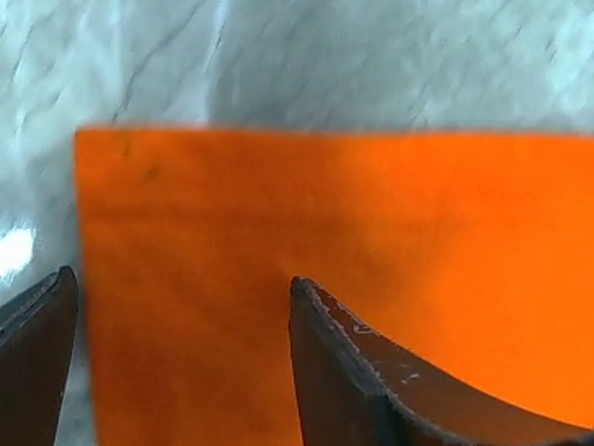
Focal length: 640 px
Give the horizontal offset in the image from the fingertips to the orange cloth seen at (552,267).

For the fingers to line up with the orange cloth seen at (552,267), the hand should shift 9 cm to the right.

